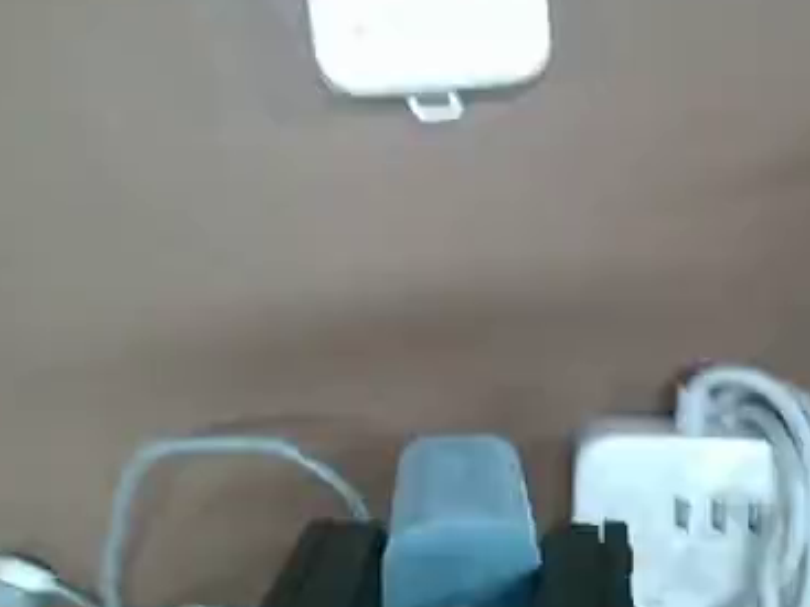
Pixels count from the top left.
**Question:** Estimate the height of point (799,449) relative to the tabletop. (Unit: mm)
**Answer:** 48 mm.

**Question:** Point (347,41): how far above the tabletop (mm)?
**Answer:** 19 mm.

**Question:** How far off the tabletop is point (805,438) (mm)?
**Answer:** 48 mm.

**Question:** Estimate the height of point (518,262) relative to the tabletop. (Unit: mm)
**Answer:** 0 mm.

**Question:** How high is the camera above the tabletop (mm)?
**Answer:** 323 mm.

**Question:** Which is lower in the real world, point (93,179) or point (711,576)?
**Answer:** Point (93,179).

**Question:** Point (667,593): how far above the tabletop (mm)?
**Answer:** 36 mm.

